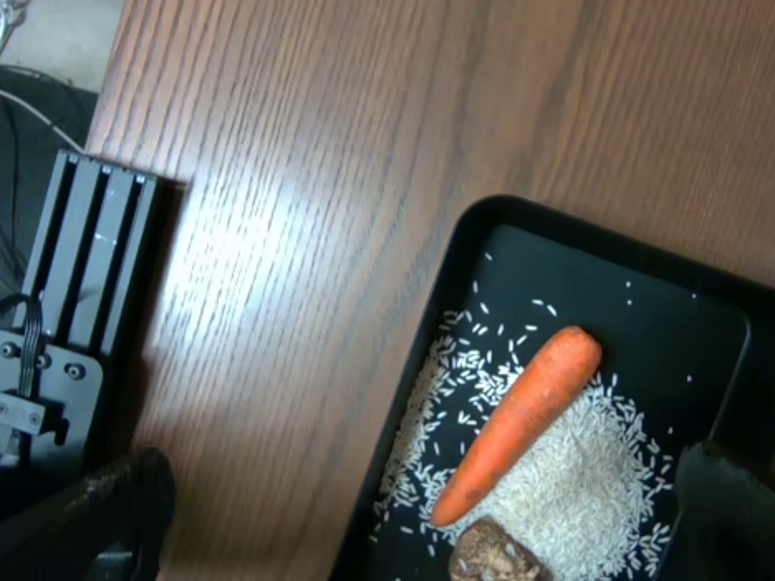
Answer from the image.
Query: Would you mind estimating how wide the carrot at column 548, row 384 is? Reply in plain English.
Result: The real-world width of the carrot at column 548, row 384 is close to 2.6 cm.
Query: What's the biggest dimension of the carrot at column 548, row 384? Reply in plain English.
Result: Tip to tip, the carrot at column 548, row 384 measures about 13.6 cm.
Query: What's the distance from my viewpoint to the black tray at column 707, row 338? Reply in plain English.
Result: Judging by eye, the black tray at column 707, row 338 is 29.8 cm from the camera.
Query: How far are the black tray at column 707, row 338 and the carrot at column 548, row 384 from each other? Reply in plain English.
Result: The 3D distance between the black tray at column 707, row 338 and the carrot at column 548, row 384 comes to 9.8 cm.
